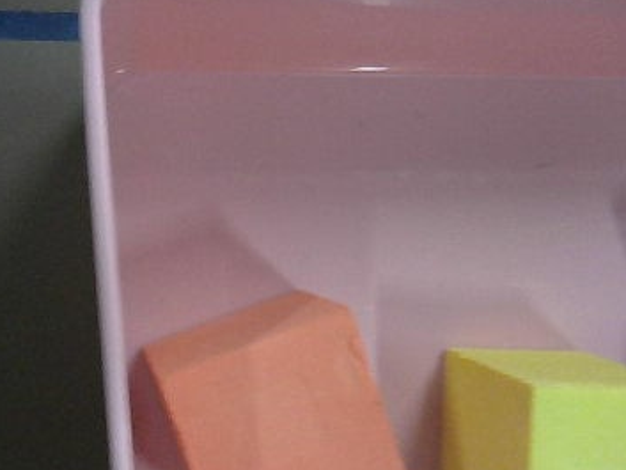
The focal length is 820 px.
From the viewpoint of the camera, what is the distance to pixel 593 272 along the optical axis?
35.2cm

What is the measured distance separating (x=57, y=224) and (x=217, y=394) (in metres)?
0.09

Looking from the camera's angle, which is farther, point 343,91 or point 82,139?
point 343,91

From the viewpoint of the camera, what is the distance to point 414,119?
1.070ft

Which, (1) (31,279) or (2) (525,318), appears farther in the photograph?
(2) (525,318)

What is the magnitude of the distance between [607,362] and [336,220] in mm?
115

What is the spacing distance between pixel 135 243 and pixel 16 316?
1.93 inches

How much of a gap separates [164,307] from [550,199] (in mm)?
163

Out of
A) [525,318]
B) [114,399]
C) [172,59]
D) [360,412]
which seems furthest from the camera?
[525,318]

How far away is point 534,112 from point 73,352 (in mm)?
204

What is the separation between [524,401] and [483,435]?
0.02 m

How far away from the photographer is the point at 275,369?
0.824 ft

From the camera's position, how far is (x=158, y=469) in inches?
11.79

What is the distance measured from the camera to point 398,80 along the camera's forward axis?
324 mm

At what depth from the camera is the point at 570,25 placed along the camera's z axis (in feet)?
0.88

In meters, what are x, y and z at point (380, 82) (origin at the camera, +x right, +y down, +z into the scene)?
(0.026, -0.059, 0.322)

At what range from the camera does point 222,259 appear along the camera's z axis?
304 mm

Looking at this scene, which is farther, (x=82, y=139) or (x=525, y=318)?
(x=525, y=318)

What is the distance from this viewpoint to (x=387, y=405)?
0.33m

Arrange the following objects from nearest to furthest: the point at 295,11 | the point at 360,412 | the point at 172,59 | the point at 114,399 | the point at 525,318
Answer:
1. the point at 114,399
2. the point at 295,11
3. the point at 360,412
4. the point at 172,59
5. the point at 525,318

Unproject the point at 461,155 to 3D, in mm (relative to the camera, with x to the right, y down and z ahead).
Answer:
(58, -32, 333)

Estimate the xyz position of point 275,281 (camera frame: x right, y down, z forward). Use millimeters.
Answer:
(-14, 17, 311)

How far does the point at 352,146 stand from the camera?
319mm
